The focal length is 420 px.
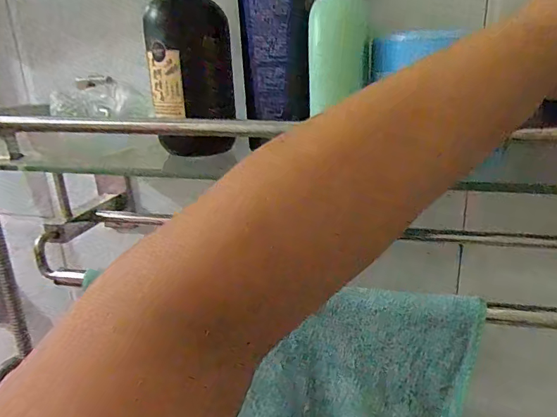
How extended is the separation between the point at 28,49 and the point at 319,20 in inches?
13.08

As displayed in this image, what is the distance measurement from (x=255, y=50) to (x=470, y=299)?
241mm

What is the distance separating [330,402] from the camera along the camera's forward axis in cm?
34.2

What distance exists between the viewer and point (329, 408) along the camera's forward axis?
0.34m

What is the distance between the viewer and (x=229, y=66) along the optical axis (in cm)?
34.9

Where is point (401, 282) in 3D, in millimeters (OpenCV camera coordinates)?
(120, 72, 388)

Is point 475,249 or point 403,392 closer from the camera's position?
point 403,392

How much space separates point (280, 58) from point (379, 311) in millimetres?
201

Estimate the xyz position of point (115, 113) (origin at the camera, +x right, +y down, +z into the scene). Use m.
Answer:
(-0.126, -0.075, 0.350)

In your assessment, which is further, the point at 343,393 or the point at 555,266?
the point at 555,266

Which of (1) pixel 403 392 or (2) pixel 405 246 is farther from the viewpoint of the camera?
(2) pixel 405 246

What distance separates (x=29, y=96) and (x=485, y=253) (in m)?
0.49

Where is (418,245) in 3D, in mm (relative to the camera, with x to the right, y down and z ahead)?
(136, 36, 383)

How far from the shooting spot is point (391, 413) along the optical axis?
331 mm

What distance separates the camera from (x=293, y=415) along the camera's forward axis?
0.36m

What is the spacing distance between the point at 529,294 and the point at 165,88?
0.38m

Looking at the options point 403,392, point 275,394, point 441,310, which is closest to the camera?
point 441,310

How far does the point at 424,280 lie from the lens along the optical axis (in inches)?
15.39

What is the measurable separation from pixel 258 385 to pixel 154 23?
299mm

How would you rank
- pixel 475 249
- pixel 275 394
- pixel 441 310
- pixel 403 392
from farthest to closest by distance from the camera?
pixel 475 249, pixel 275 394, pixel 403 392, pixel 441 310

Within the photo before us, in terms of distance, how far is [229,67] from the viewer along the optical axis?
0.35 m

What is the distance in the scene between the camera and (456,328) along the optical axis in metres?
0.29

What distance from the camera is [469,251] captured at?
390 millimetres
